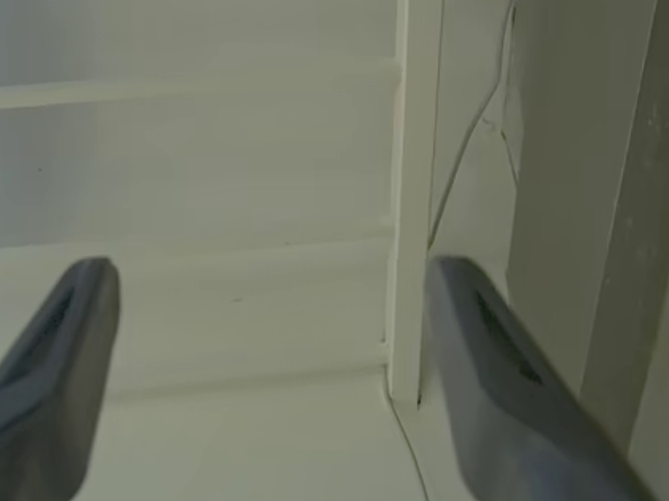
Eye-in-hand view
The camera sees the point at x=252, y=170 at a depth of 42.3 inches.
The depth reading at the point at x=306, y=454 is 40.5 inches.
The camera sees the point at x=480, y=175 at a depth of 43.3 inches.
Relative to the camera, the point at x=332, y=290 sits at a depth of 42.6 inches.
